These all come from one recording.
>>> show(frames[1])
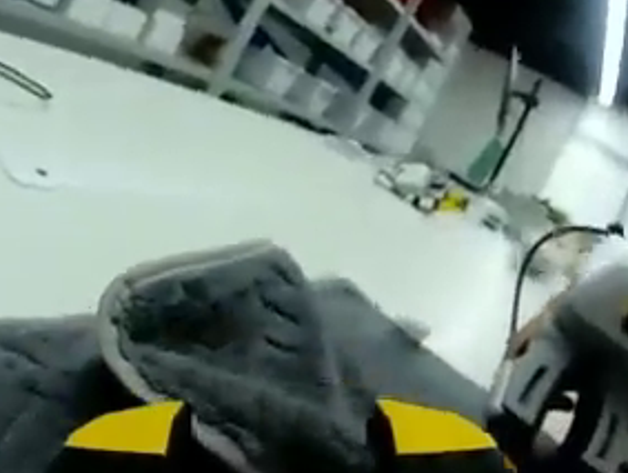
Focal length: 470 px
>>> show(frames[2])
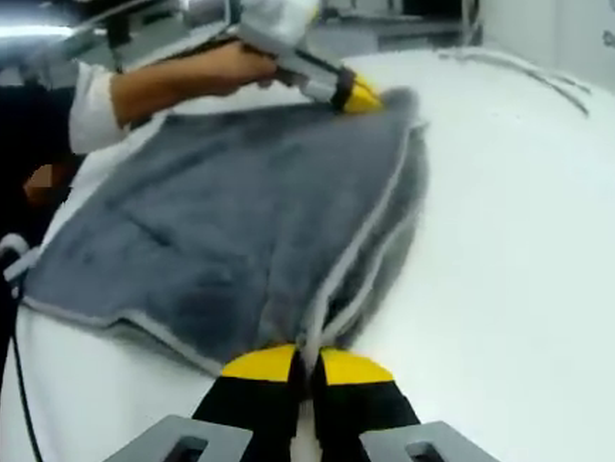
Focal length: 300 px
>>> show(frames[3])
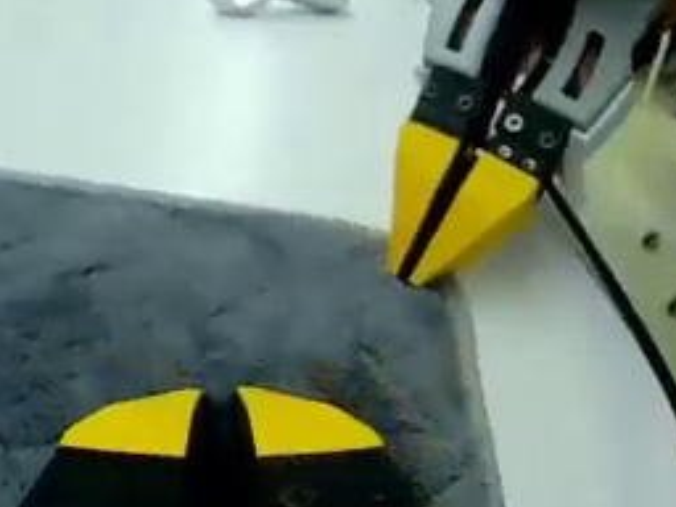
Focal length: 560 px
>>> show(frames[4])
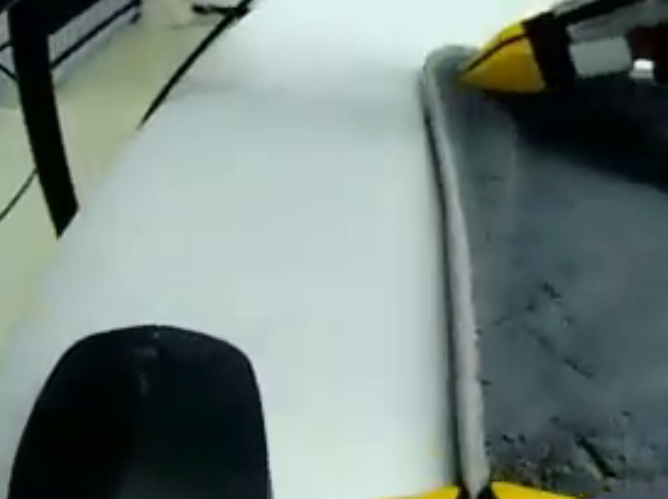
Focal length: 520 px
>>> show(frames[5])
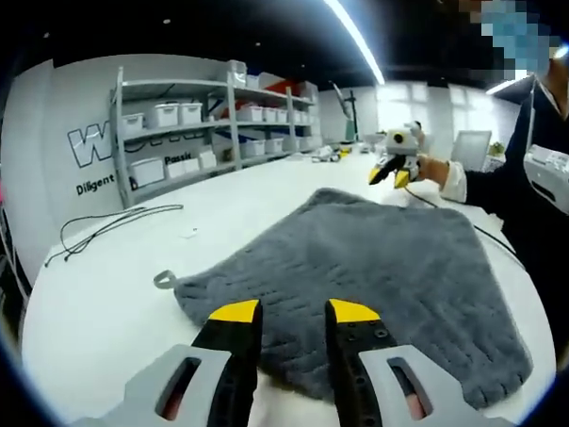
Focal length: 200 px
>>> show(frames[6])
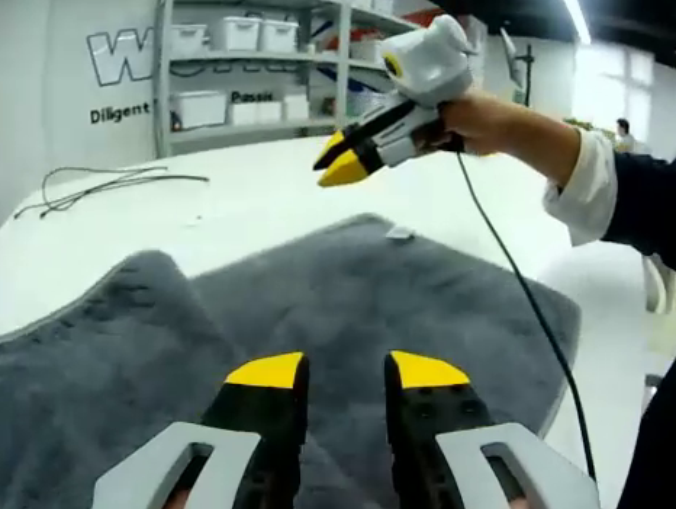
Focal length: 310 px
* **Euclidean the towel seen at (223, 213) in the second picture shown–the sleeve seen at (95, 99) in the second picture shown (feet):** 0.8
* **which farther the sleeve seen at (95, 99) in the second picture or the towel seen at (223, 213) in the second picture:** sleeve
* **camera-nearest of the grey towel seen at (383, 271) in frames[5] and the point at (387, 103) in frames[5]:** grey towel seen at (383, 271) in frames[5]
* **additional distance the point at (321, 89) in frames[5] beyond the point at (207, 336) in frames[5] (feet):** 17.0
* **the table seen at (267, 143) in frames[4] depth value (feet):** 0.8
